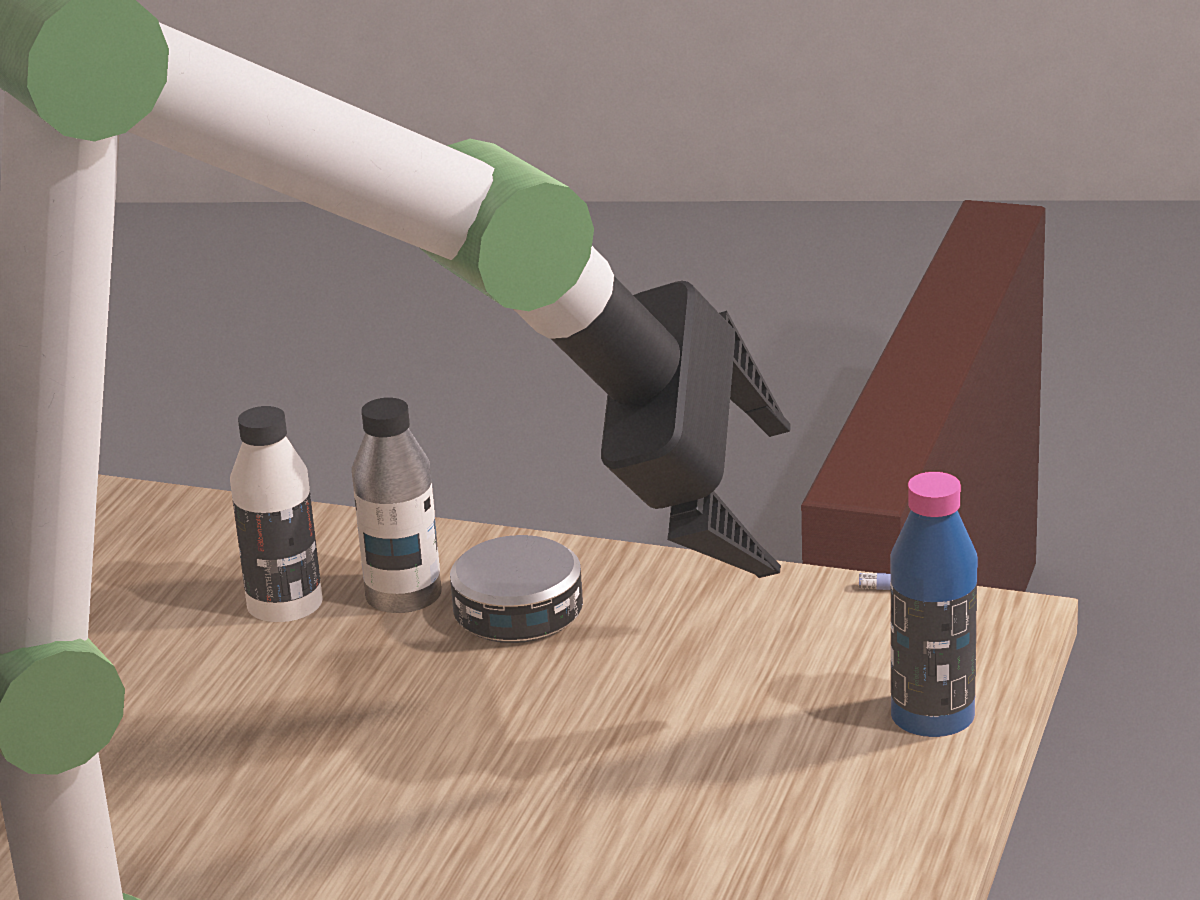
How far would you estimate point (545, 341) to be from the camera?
424.8cm

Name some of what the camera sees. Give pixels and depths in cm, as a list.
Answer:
- bottle [933, 612]: 161.7 cm

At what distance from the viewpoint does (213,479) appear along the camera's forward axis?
12.856 feet

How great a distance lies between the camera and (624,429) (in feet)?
4.992

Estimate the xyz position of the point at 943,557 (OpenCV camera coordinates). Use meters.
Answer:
(0.199, 0.062, 1.605)

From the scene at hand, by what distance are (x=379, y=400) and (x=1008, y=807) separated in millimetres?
482

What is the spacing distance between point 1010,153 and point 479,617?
2970mm

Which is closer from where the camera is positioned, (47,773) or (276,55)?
(47,773)

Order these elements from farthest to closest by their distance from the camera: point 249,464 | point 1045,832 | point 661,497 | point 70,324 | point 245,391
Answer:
point 245,391 > point 1045,832 > point 249,464 > point 661,497 > point 70,324

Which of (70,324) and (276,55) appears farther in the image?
(276,55)

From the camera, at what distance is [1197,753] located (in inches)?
126.61

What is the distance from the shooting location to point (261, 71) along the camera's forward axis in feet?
4.342

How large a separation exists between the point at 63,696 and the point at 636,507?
2.439 m

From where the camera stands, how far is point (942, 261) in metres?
3.228

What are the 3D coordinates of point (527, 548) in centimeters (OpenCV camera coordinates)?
(-4.7, 6.4, 181.0)

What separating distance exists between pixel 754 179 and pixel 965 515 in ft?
5.507

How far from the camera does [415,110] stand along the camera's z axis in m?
4.663

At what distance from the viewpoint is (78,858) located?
4.676ft
